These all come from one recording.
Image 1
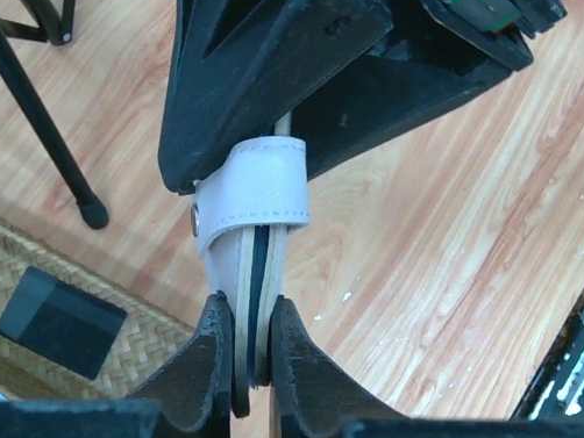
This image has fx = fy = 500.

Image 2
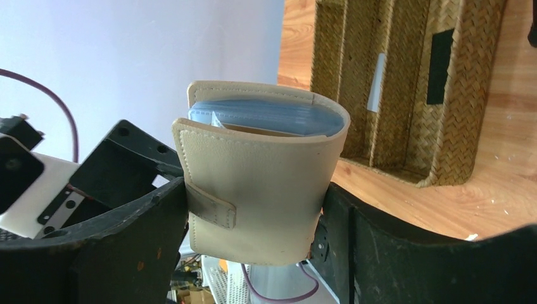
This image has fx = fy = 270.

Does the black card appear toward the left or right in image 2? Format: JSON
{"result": "right"}

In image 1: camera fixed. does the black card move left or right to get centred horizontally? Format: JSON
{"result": "right"}

